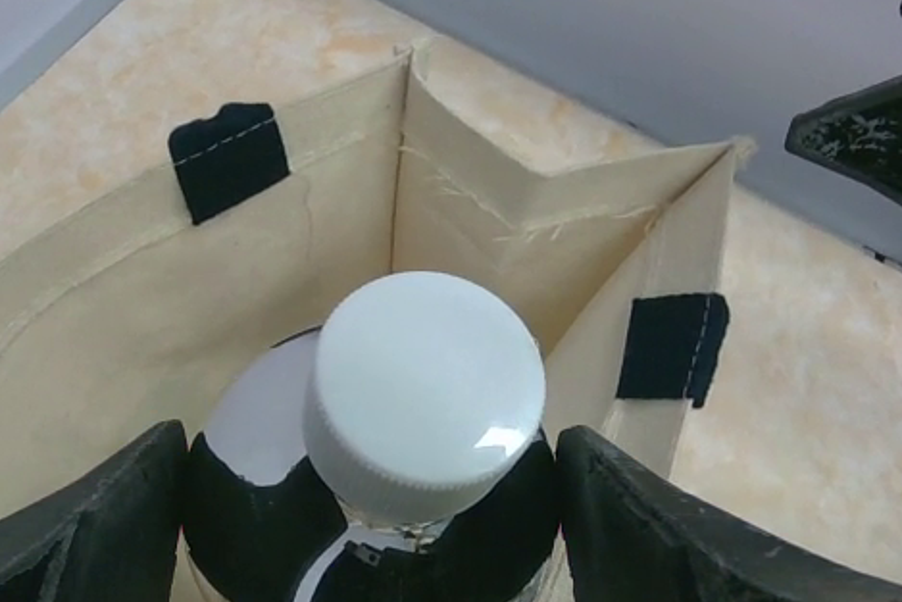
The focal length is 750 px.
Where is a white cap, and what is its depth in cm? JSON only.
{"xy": [427, 381], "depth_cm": 10.5}
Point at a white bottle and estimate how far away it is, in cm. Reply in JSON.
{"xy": [350, 558], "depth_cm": 12.2}
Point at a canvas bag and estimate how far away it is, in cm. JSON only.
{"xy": [112, 327], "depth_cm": 26.4}
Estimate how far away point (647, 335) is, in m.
0.235
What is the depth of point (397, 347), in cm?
10.7
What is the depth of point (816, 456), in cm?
50.4
